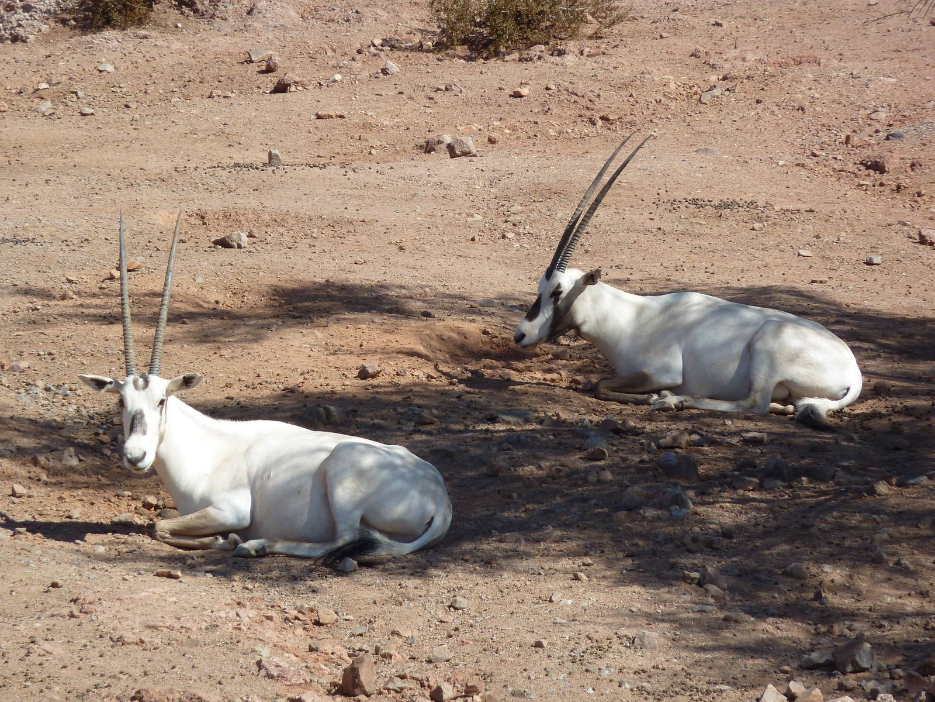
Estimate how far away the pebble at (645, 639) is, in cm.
2620.8
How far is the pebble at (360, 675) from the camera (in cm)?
2554.5
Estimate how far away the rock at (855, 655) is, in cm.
2588.2
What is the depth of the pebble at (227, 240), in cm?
3394.8
